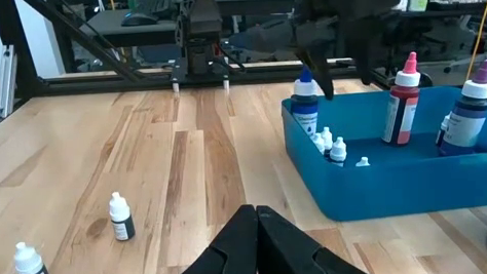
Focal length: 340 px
Which way does the blue bin at 413,182 travel if it's shoved inward, toward the photo's middle, right or left?
Left
If the hand sits mid-frame, which side of it, left or right, has less room to spare because of the white cap at 119,207?
Left
Would rotating the camera to the left push the blue bin at 413,182 further from the centre of view?
Yes
